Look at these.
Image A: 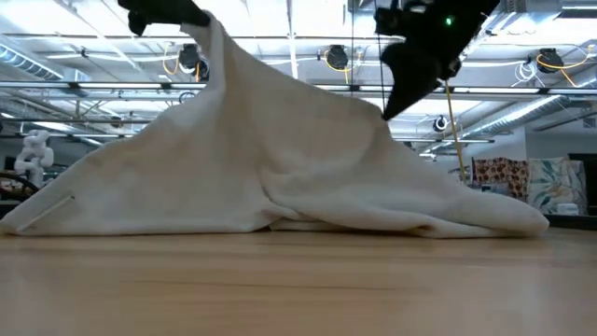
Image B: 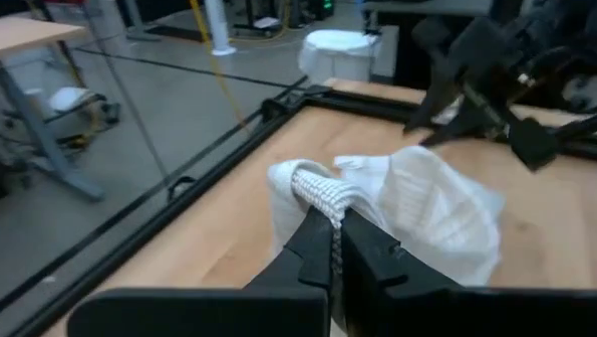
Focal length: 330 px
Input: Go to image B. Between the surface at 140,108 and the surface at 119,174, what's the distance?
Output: Approx. 1.06 meters.
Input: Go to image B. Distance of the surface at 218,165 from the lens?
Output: Approx. 0.60 meters.
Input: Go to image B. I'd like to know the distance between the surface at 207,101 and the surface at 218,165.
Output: Approx. 2.57 meters.
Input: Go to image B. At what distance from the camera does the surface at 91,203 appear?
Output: Approx. 1.94 meters.
